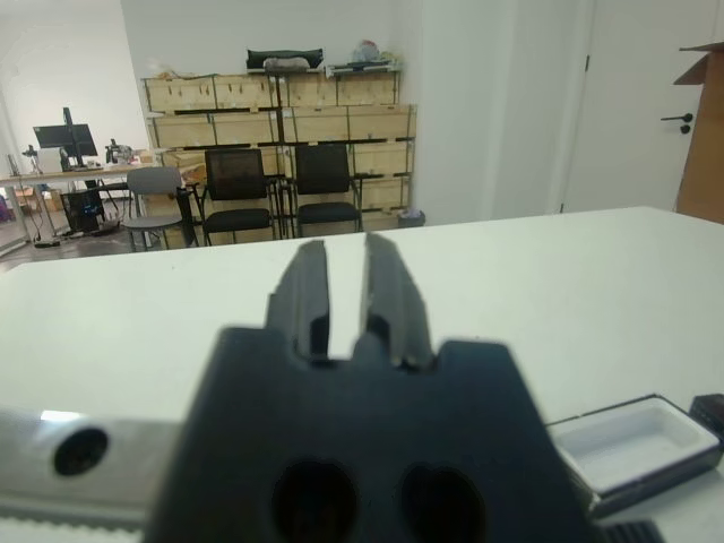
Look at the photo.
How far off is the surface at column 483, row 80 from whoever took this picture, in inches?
Close to 90.3 inches.
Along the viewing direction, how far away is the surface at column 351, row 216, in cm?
237.8 centimetres from the camera.
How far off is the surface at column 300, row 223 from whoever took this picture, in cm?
Approximately 238.8 centimetres.
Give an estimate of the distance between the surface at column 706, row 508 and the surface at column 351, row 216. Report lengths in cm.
It comes to 227.7 centimetres.
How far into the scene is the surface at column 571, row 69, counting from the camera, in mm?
Somewhere near 2145 millimetres.
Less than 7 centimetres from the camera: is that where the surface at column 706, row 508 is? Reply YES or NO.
NO
